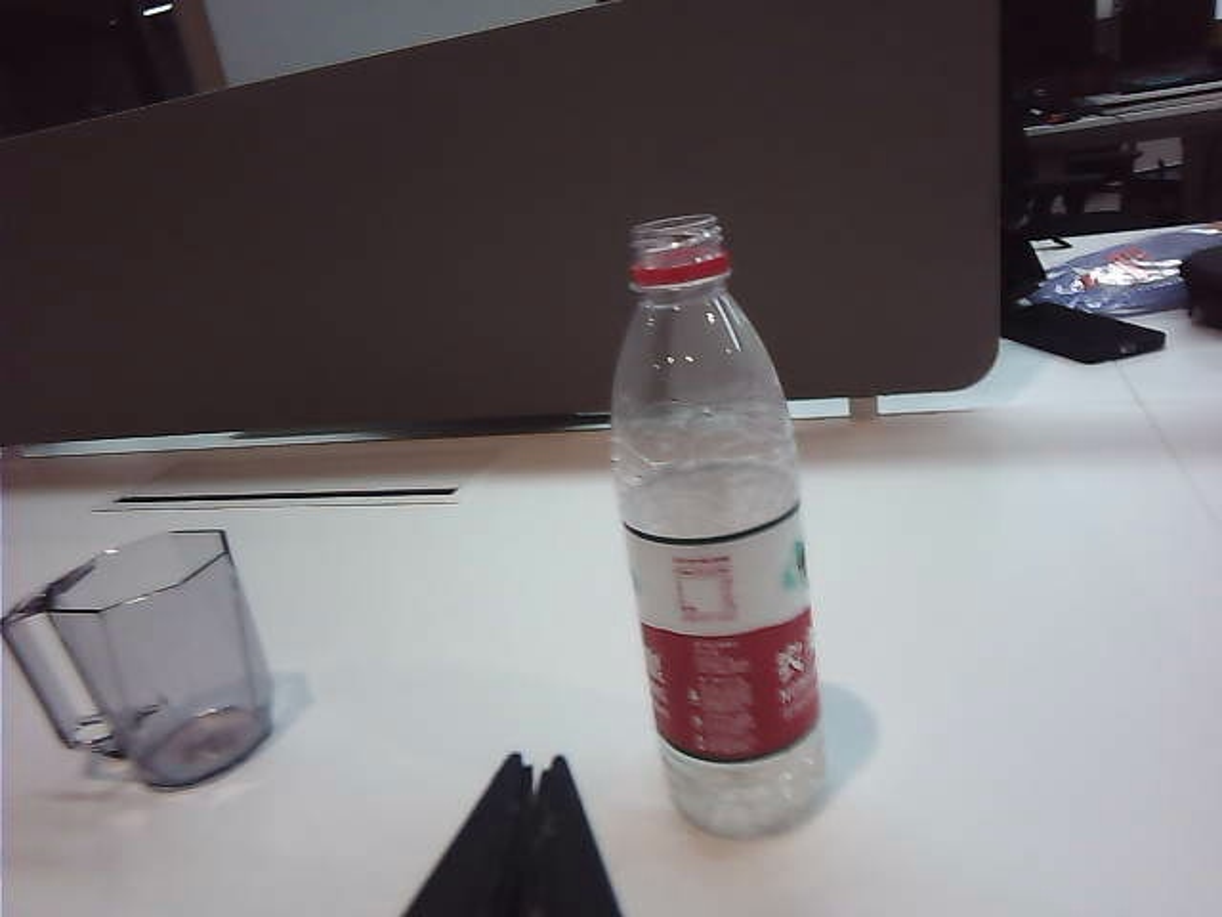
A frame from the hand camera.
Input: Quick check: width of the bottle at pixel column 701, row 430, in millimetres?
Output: 58 millimetres
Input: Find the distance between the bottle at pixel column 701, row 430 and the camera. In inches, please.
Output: 11 inches
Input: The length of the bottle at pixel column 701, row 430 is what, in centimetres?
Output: 22 centimetres
